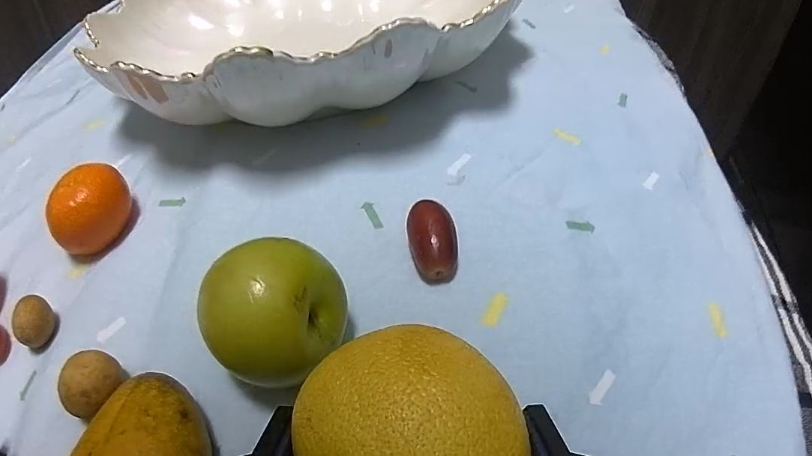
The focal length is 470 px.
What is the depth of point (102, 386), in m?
0.13
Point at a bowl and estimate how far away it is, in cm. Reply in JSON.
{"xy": [321, 16], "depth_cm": 29.5}
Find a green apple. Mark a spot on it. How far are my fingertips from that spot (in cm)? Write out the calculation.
Where the fingertips would meet: pixel (413, 421), depth ≈ 12.9 cm
Green apple: pixel (271, 299), depth ≈ 12.5 cm
Ahead = object depth - fingertip depth = 12.5 - 12.9 = -0.4 cm
Right of the fingertips ≈ -3.9 cm
Down from the fingertips ≈ -3.5 cm
Distance = √(ahead² + right² + down²) = √((-0.4)² + (-3.9)² + (-3.5)²) = 5.3 cm
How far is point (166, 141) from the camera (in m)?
0.23
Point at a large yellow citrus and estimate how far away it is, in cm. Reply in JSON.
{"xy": [412, 455], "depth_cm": 8.3}
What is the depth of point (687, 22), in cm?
52.4
